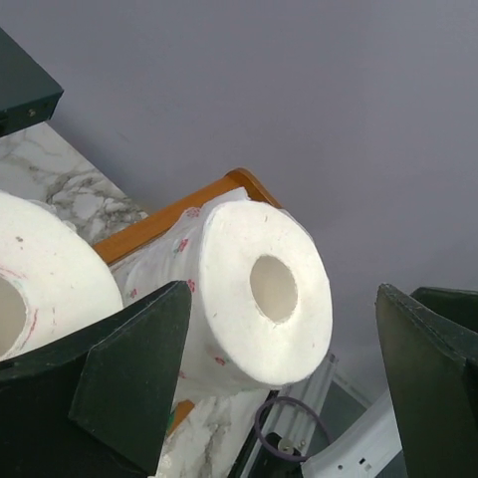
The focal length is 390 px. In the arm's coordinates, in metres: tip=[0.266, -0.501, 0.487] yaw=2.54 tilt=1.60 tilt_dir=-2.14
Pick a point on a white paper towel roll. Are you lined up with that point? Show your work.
White paper towel roll: at (252, 269)
Where the gripper would land if lowered vertically: (206, 352)
Offset right in the image ≈ 0.018 m
Offset up in the image ≈ 0.056 m
Image right, in the arm's axes = (cos(yaw), sin(yaw)) = (cos(2.54), sin(2.54)) = (-0.824, 0.566)
Image up, in the arm's axes = (-sin(yaw), cos(yaw)) = (-0.566, -0.824)
Move = offset right × image right + offset up × image up = 0.018 × (-0.824, 0.566) + 0.056 × (-0.566, -0.824) = (-0.047, -0.036) m
Goal = tip + move = (0.266, -0.501) + (-0.047, -0.036) = (0.219, -0.537) m
Distance to move = √((-0.047)² + (-0.036)²) = 0.059 m
Lined up (within 0.02 m)? 0.059 ≥ 0.02, so no
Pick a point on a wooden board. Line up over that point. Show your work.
Wooden board: at (116, 248)
Where the gripper would land if lowered vertically: (206, 352)
Offset right in the image ≈ -0.046 m
Offset up in the image ≈ 0.116 m
Image right, in the arm's axes = (cos(yaw), sin(yaw)) = (cos(2.54), sin(2.54)) = (-0.824, 0.566)
Image up, in the arm's axes = (-sin(yaw), cos(yaw)) = (-0.566, -0.824)
Move = offset right × image right + offset up × image up = -0.046 × (-0.824, 0.566) + 0.116 × (-0.566, -0.824) = (-0.028, -0.122) m
Goal = tip + move = (0.266, -0.501) + (-0.028, -0.122) = (0.238, -0.623) m
Distance to move = √((-0.028)² + (-0.122)²) = 0.125 m
Lined up to begin with (within 0.02 m)? 0.125 ≥ 0.02, so no
